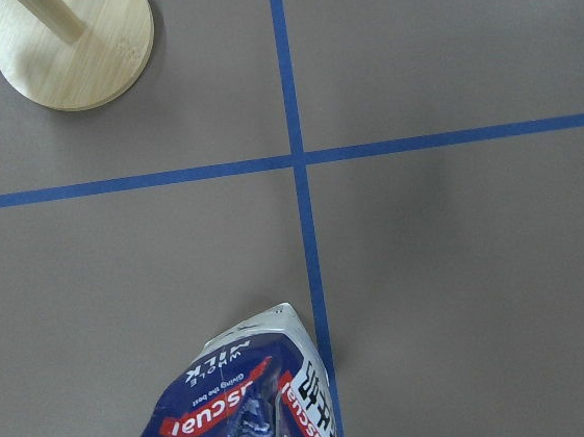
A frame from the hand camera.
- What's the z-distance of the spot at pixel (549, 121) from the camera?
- I'd estimate 15.0 inches.
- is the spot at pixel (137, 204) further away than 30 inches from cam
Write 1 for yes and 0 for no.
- 0
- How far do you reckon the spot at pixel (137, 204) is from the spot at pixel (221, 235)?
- Approximately 2.8 inches.
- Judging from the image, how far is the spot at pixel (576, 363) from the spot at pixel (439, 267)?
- 5.0 inches
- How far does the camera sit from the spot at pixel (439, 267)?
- Looks like 14.7 inches.
